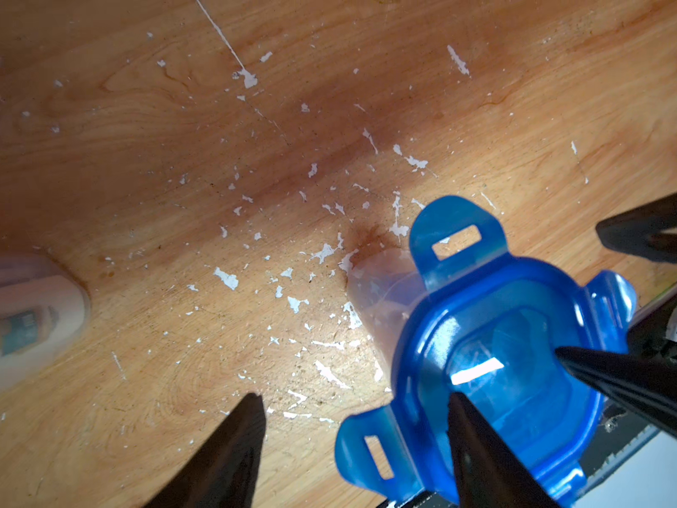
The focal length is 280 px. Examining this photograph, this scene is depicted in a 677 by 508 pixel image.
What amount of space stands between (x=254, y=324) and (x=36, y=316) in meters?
0.120

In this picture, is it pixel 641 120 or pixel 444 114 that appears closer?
pixel 444 114

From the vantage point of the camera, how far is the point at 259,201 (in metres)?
0.221

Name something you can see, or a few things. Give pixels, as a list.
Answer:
- lid (510,352)
- white bottle (1,326)

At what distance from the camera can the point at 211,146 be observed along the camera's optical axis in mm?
213

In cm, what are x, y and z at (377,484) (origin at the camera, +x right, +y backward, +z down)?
(1.4, -9.9, 7.4)

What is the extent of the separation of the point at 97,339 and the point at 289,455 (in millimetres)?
166

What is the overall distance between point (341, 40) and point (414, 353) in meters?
0.225

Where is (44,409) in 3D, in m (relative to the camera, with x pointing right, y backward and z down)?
(-0.202, -0.212, 0.100)

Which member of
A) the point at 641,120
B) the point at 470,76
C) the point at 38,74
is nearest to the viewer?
the point at 38,74

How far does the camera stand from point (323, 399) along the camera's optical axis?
24.2 cm

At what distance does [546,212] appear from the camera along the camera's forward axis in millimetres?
259

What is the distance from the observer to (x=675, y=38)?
266 millimetres

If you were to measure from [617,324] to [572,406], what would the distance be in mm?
37

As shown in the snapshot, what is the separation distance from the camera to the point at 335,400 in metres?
0.243

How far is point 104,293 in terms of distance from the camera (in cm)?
21.1

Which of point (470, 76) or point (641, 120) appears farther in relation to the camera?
point (641, 120)

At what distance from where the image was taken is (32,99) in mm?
195
